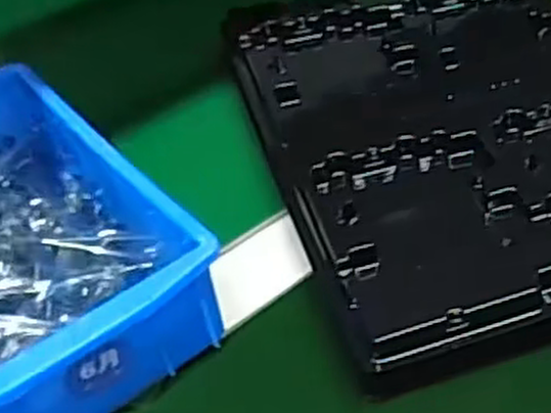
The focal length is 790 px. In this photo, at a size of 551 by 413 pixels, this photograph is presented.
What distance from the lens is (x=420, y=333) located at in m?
0.334

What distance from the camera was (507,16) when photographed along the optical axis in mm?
511

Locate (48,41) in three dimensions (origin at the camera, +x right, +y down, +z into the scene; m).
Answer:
(-0.172, -0.128, 0.671)

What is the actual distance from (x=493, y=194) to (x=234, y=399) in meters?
0.163

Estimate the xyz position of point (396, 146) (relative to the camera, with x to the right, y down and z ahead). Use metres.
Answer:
(0.065, -0.032, 0.422)

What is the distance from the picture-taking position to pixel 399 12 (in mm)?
525

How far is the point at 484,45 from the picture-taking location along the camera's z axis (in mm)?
489

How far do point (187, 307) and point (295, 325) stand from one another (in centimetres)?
6.8

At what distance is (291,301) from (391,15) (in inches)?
8.77

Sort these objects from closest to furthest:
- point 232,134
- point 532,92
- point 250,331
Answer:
point 250,331
point 532,92
point 232,134

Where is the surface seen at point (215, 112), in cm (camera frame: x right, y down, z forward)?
(-3.6, -5.8, 51.8)

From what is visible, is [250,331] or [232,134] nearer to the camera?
[250,331]

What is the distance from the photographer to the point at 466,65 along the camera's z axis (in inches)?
18.74

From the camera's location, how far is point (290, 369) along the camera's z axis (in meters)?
0.398

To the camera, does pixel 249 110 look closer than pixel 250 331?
No

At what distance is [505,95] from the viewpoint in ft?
1.446

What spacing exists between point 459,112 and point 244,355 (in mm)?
174

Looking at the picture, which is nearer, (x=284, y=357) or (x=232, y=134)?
(x=284, y=357)

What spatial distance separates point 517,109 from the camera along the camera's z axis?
0.428 metres

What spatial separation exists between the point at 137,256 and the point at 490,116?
0.199m

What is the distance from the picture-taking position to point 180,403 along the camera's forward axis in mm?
390

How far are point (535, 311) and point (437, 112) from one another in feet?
0.439

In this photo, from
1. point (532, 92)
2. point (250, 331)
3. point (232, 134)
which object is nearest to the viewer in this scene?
point (250, 331)
